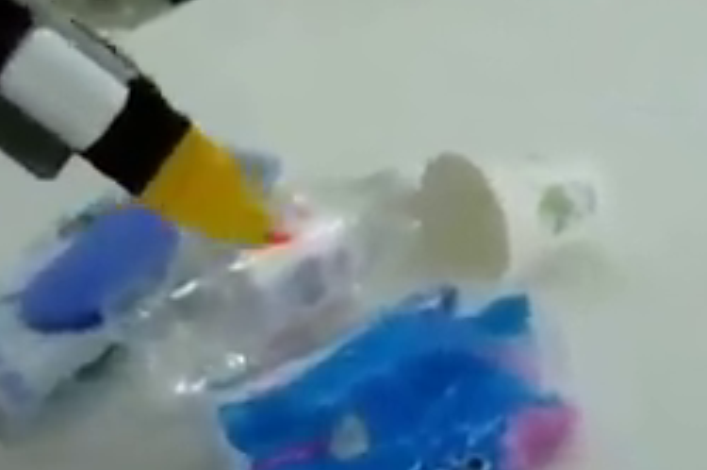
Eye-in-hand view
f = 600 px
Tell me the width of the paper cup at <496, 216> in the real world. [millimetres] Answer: 51 mm
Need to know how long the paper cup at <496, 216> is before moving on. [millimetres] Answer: 87 mm
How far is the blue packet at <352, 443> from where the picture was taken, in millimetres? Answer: 213 mm
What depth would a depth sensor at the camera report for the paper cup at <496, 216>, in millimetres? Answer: 252 mm
